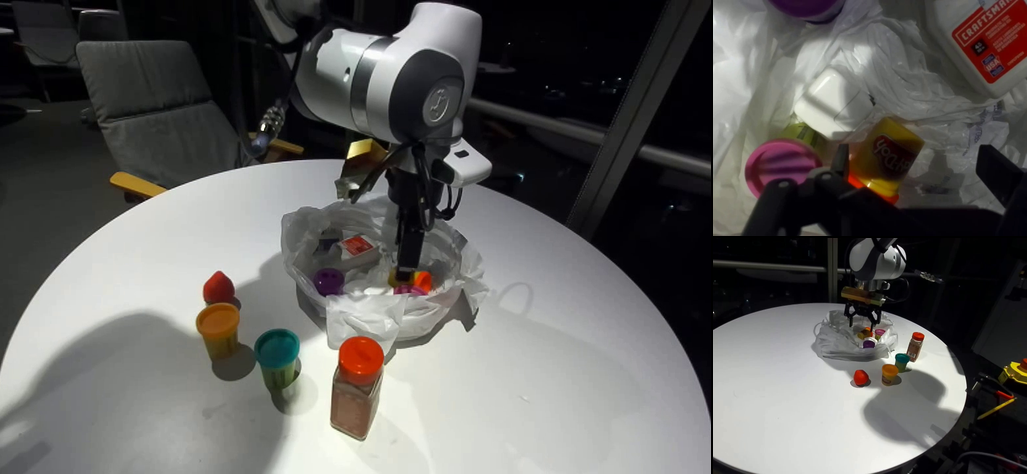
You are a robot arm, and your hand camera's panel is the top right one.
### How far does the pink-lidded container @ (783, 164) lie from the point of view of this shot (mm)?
155 mm

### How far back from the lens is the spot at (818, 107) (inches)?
6.6 in

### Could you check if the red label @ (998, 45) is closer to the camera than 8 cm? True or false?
false

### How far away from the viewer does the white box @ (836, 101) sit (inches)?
6.6 in

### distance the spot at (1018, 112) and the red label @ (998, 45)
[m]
0.059 m

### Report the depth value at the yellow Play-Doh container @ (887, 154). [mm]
165 mm

